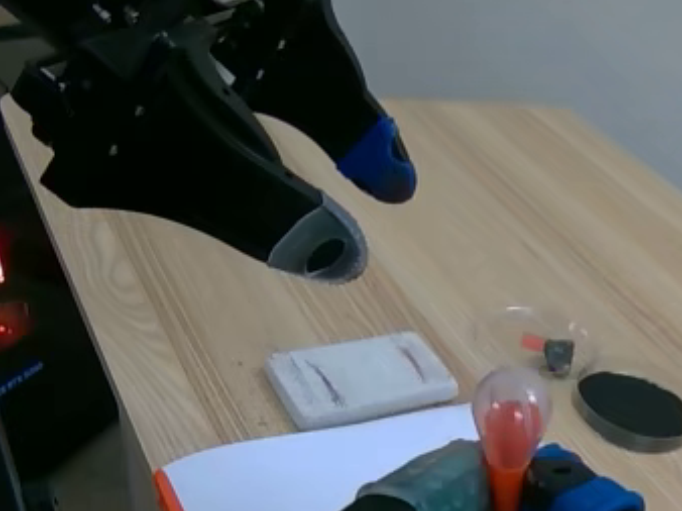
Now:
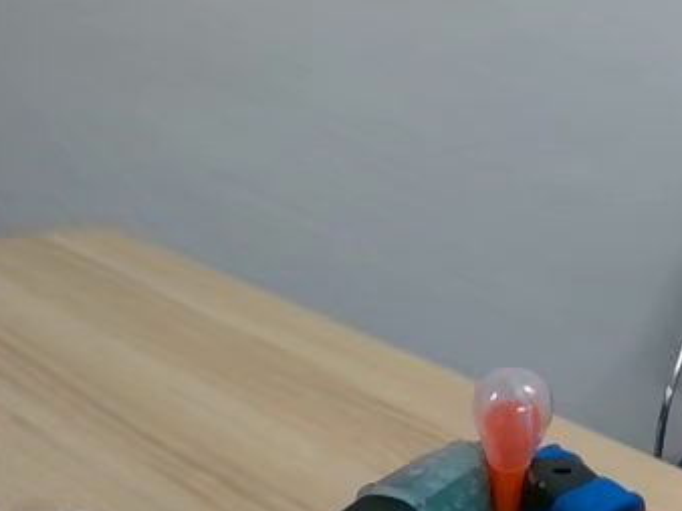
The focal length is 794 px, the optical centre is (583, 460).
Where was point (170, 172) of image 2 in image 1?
[601, 68]
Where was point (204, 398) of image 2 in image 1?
[646, 268]
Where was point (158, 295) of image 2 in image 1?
[607, 177]
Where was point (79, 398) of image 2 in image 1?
[564, 244]
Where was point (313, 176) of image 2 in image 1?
out of view
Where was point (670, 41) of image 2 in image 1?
out of view
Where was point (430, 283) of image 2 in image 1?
out of view
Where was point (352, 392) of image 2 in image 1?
out of view
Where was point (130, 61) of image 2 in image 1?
out of view
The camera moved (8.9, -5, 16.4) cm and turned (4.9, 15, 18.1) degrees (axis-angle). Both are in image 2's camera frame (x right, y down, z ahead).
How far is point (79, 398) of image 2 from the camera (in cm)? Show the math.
Match in image 1: (564, 244)
Lens distortion: too large to triangulate
Estimated depth ≈ 52.0 cm
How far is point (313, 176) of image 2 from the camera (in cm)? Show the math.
Match in image 1: out of view, so can't triangulate
Estimated depth ≈ 103.9 cm
